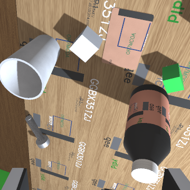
Input: Compare the depth of the bottle near (147, 131) and the cup near (23, 74); which is closer to the camera? Answer in a sentence.
Output: The bottle is nearer.
Input: what depth is the block near (172, 78) at
Answer in a sentence.
Output: It's roughly 12.0 inches from the lens.
Input: Which one is deeper in the image, the bolt near (40, 137) or the cube near (86, 44)? Answer in a sentence.
Output: The bolt, it's more distant.
Input: Depth ordering question: point (31, 61) in front of the card near (126, 37) relative to the camera?
Output: Yes
Input: What's farther from the viewpoint: point (164, 57) or point (2, 155)? Tell me briefly.
Output: Looks like point (2, 155).
Input: How far is point (145, 7) from where the picture was taken? Tell me briefly.
Output: Approximately 11.3 inches.
